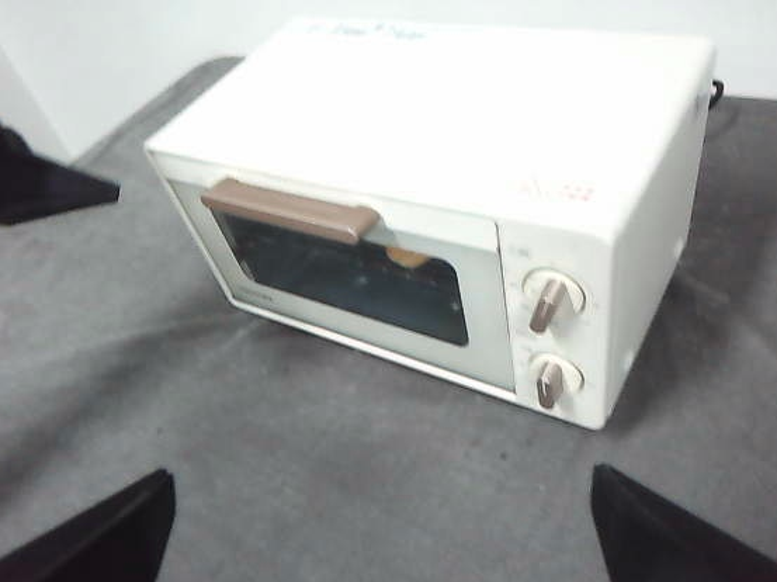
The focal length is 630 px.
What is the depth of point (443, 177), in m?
0.38
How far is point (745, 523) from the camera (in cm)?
41.0
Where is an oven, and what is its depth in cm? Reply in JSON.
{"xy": [484, 127], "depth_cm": 40.9}
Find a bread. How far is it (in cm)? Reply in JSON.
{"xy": [409, 256], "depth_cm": 42.6}
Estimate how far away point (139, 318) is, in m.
0.68
